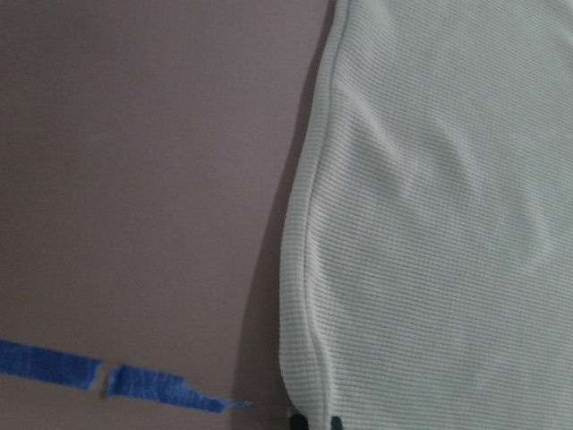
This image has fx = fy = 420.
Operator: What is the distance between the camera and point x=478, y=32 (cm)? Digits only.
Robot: 20.7
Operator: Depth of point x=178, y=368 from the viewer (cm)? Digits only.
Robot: 14.8
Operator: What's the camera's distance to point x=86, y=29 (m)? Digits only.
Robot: 0.148
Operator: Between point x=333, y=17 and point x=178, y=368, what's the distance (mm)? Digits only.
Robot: 157
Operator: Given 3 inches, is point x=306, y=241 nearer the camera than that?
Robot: nope
